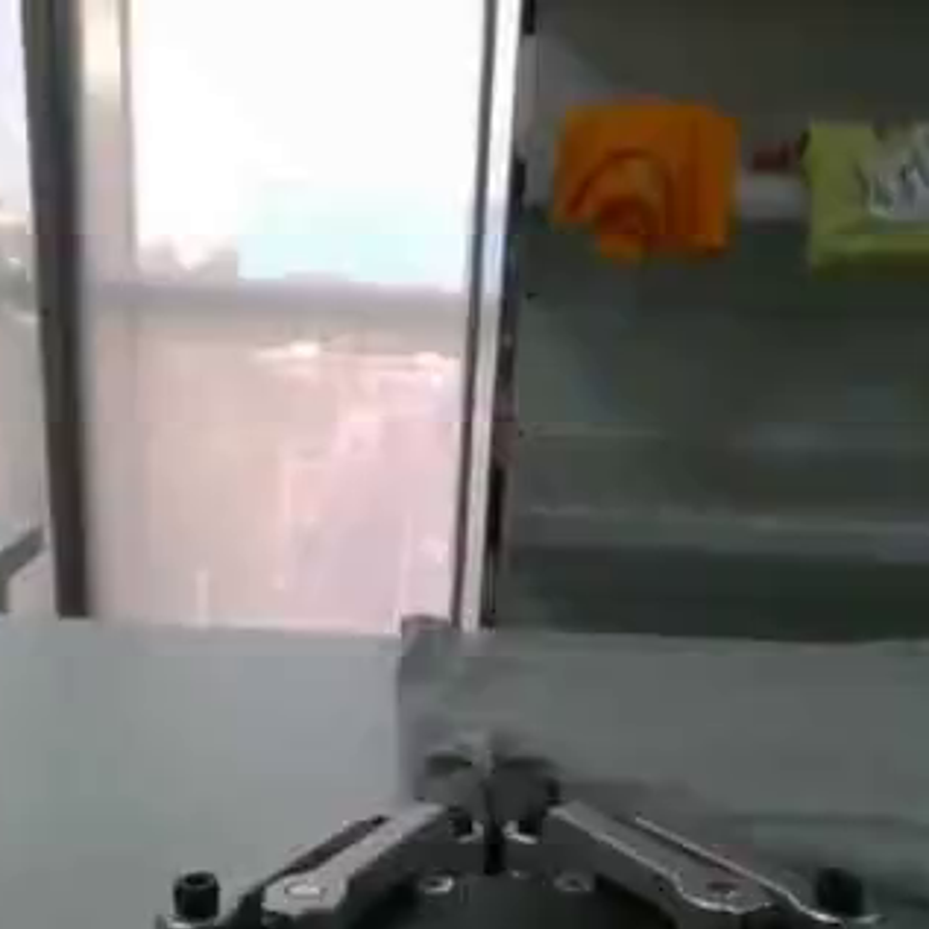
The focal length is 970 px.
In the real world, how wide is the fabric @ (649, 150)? 177 mm.
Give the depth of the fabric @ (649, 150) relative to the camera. 958 mm.
